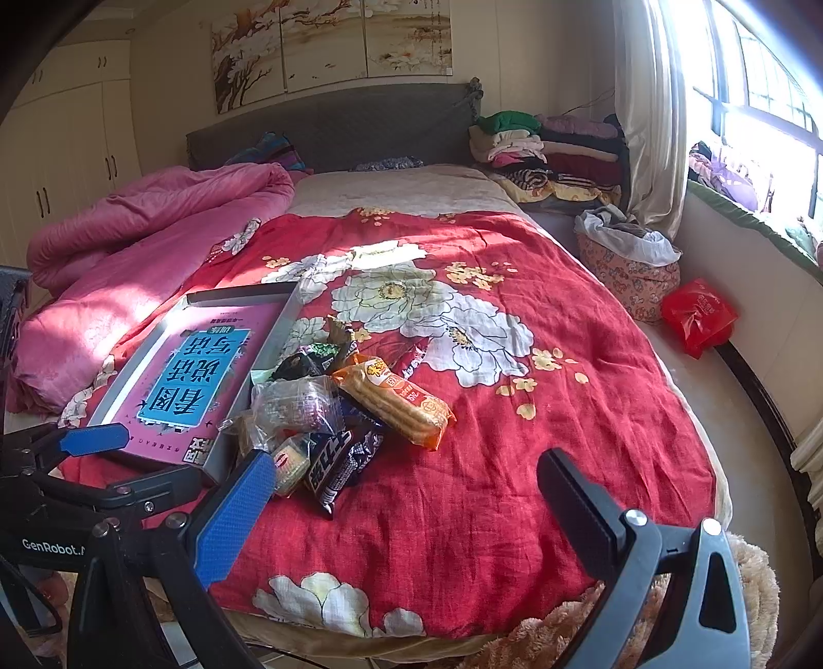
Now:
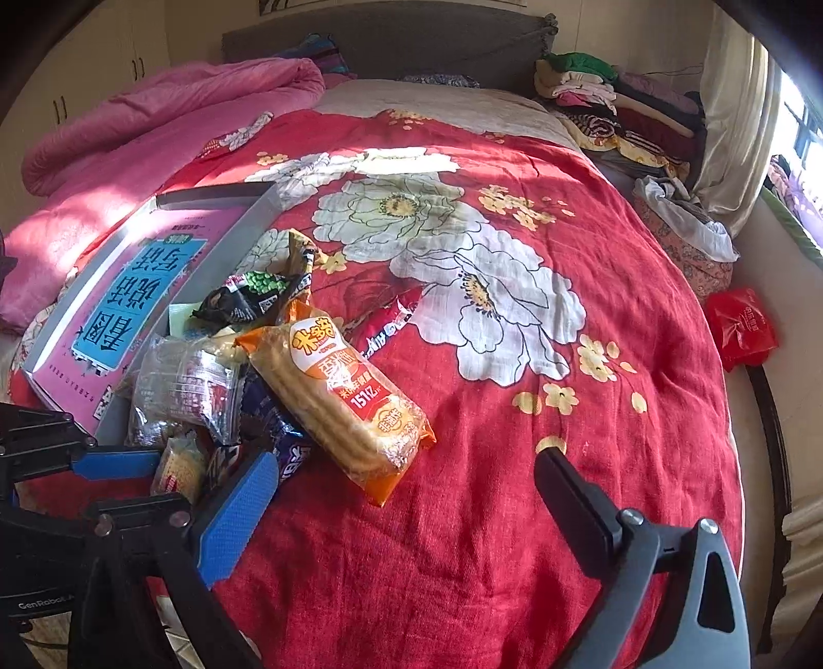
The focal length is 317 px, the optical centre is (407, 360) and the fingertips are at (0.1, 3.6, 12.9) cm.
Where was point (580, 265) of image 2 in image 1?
[524, 305]
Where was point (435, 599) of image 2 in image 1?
[482, 503]
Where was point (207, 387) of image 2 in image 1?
[317, 402]
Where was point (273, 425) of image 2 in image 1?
[364, 420]
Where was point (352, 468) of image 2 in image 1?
[414, 436]
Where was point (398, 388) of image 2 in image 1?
[428, 392]
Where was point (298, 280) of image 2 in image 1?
[347, 346]
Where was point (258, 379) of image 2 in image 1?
[347, 397]
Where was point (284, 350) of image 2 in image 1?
[363, 377]
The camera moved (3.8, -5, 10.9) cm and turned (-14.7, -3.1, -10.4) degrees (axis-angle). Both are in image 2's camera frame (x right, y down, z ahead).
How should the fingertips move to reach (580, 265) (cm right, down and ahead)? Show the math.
In image 1: (524, 305)
Lens distortion: too large to triangulate
Depth ≈ 23.3 cm
Right of the camera ≈ 14.8 cm
Down from the camera ≈ -8.1 cm
From the fingertips = (right, down, depth) − fingertips = (14.8, -8.1, 23.3) − (0.1, 3.6, 12.9) = (14.7, -11.7, 10.4) cm
If I closed now, would that point be between the fingertips? no
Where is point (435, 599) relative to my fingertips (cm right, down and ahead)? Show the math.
In image 1: (482, 503)
Lens distortion: too large to triangulate
Depth ≈ 11.1 cm
Right of the camera ≈ 1.2 cm
Down from the camera ≈ 10.7 cm
From the fingertips = (right, down, depth) − fingertips = (1.2, 10.7, 11.1) − (0.1, 3.6, 12.9) = (1.1, 7.1, -1.8) cm
If I closed now, would that point be between the fingertips? no
